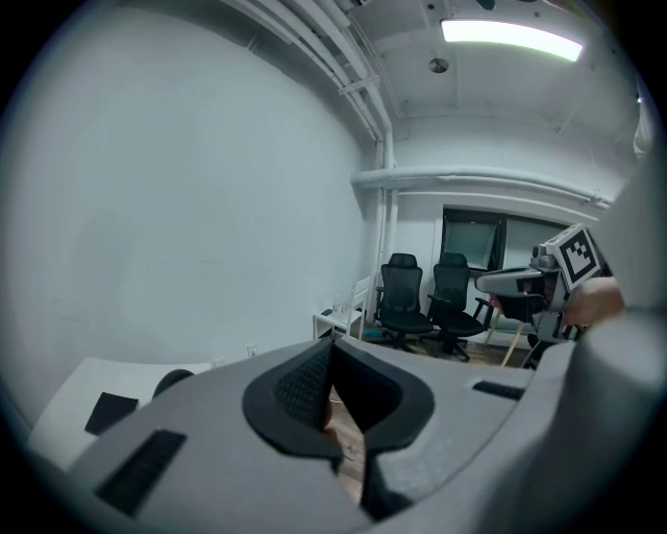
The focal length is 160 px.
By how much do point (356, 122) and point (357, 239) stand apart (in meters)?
1.874

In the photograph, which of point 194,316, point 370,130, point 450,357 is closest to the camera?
point 194,316

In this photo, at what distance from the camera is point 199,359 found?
2.287 feet

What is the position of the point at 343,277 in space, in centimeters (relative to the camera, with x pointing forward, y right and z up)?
(205.9, 14.7, -18.2)

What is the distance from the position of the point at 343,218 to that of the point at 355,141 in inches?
49.88

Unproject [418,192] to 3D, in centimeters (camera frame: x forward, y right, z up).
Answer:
(195.8, 122.5, 102.3)

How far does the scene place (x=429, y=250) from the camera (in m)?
1.963

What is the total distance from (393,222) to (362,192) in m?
0.709

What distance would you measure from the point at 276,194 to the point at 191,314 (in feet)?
3.153

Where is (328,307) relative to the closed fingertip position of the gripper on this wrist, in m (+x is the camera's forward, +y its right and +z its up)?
(1.732, -0.049, -0.463)

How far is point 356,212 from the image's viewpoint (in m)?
2.202

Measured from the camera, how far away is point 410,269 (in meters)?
1.880

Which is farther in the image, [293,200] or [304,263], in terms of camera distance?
[304,263]

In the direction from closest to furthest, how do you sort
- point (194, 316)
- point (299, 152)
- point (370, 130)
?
point (194, 316)
point (299, 152)
point (370, 130)

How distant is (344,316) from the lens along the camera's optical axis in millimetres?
1505

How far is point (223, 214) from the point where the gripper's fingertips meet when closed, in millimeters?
991

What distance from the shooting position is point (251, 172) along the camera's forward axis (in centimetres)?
87.6

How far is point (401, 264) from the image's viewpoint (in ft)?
6.321

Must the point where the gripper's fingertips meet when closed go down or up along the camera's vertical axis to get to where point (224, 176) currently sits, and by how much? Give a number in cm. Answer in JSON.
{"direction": "up", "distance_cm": 56.6}

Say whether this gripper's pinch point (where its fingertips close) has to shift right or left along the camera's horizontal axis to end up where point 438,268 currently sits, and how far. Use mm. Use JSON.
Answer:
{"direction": "right", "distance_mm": 1305}

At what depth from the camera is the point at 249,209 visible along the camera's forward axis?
0.917 meters

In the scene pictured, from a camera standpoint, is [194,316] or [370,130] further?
[370,130]

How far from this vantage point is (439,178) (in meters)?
1.495

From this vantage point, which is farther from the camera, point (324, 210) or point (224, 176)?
point (324, 210)

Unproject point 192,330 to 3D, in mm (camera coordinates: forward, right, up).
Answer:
(675, -792, -374)

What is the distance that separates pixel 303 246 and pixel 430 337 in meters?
1.932

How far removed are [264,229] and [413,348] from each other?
2.019 m
